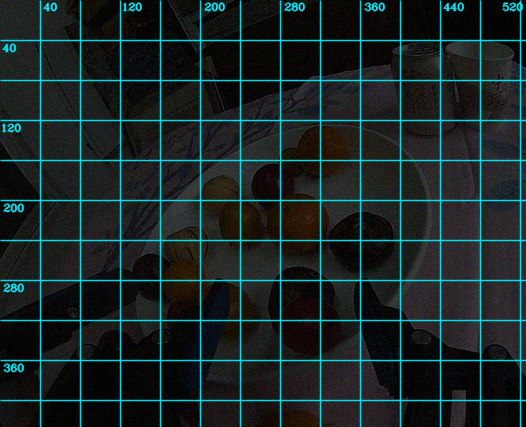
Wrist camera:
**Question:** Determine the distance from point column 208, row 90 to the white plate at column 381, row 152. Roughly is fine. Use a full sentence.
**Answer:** In the real scene, point column 208, row 90 and the white plate at column 381, row 152 are separated by 104 cm, point to point.

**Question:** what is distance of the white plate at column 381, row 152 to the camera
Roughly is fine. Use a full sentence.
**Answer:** In this image, the depth of the white plate at column 381, row 152 is roughly 21 cm.

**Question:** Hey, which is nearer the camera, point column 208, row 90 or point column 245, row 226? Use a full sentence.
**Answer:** For point column 208, row 90 versus point column 245, row 226, closer to the camera is point column 245, row 226.

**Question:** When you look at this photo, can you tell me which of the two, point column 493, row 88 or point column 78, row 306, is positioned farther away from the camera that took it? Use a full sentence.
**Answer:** In terms of distance to the camera, between point column 493, row 88 and point column 78, row 306 the larger belongs to point column 493, row 88.

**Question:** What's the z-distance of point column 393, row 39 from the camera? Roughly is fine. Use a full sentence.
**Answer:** The distance between the lens and point column 393, row 39 is 74 cm.

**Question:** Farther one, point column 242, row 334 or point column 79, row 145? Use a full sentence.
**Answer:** Of the two, point column 242, row 334 and point column 79, row 145, the farther is point column 79, row 145.

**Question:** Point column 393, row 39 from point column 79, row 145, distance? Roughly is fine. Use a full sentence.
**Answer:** Point column 393, row 39 and point column 79, row 145 are 150 cm apart.

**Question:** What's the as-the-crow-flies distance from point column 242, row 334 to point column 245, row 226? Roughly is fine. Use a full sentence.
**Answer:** The distance separating point column 242, row 334 and point column 245, row 226 is roughly 9 cm.

